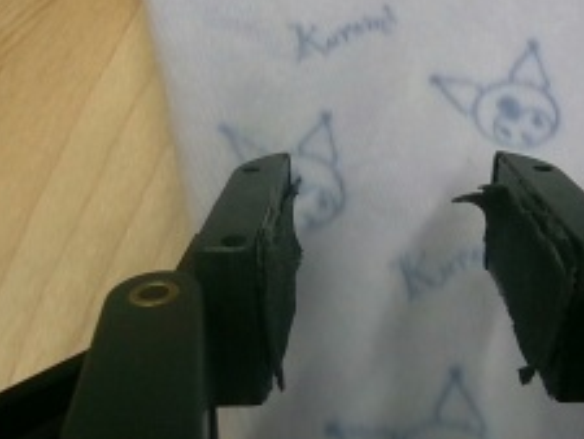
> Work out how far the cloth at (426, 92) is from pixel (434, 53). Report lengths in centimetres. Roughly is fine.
about 1 centimetre
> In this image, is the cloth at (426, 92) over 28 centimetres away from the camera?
no
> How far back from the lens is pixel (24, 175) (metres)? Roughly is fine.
about 0.13 metres
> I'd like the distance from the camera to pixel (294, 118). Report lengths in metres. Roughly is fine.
about 0.12 metres
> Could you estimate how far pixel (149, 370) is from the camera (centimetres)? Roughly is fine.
about 6 centimetres
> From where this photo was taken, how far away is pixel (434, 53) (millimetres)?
about 124 millimetres
